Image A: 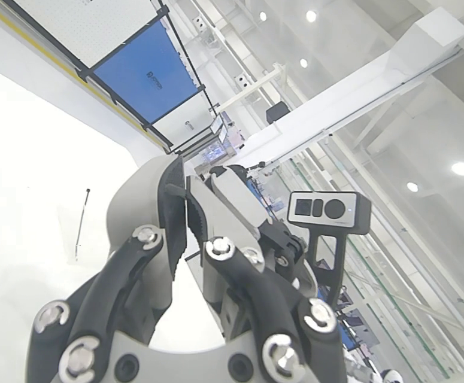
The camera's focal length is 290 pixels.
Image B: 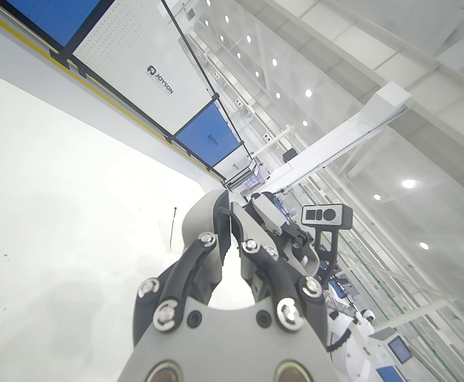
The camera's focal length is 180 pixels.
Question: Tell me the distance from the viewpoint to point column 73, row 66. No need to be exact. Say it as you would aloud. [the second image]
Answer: five feet

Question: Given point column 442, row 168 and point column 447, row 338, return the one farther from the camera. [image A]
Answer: point column 447, row 338

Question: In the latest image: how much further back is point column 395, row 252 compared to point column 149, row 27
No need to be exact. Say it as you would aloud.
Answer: eight feet

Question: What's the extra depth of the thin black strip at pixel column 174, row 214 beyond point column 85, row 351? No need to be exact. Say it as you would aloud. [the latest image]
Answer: one foot

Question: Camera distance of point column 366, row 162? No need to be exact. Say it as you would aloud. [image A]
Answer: seventeen feet

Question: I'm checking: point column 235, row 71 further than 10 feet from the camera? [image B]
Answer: yes

